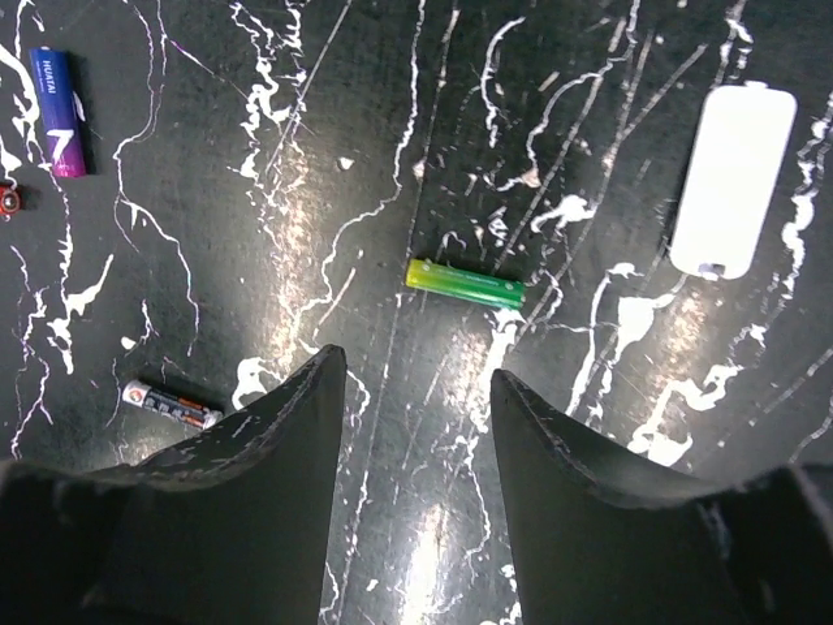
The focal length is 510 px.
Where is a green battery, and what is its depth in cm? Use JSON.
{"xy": [437, 279], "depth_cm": 18.7}
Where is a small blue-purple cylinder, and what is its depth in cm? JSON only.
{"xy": [54, 85], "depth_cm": 17.7}
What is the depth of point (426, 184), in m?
0.18
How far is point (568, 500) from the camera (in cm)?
7.3
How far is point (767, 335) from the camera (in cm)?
18.9
